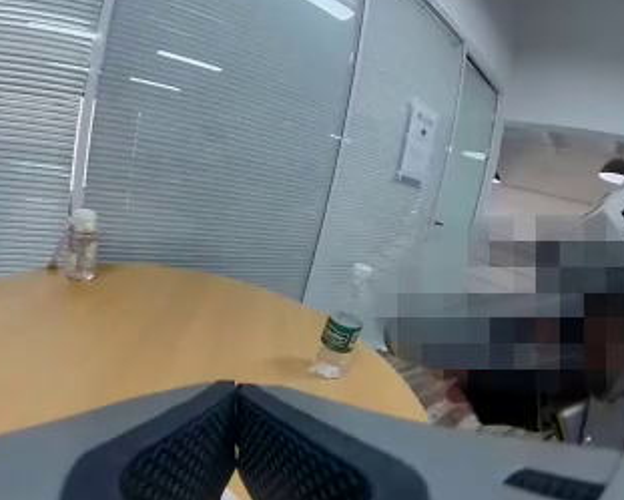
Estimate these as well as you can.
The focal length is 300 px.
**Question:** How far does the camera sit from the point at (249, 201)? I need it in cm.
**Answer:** 117.1 centimetres

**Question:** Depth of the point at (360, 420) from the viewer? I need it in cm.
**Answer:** 8.1 centimetres

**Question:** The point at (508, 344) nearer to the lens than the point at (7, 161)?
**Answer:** yep

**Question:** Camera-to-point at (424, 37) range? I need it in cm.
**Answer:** 169.4 centimetres

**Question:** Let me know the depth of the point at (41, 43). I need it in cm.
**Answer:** 53.0 centimetres

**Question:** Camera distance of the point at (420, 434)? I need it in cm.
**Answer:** 7.3 centimetres

